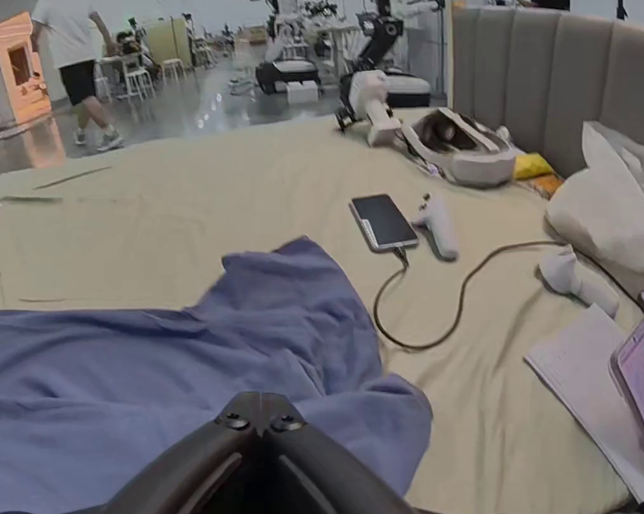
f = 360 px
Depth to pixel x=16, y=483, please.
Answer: 17.7 centimeters
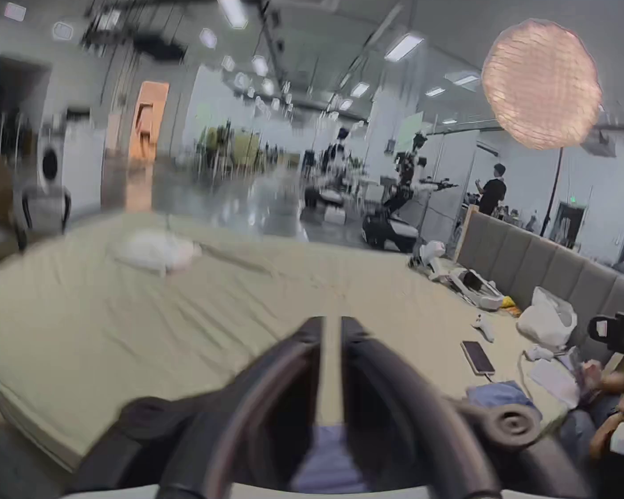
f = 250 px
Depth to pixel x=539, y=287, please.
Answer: 78.3 centimeters
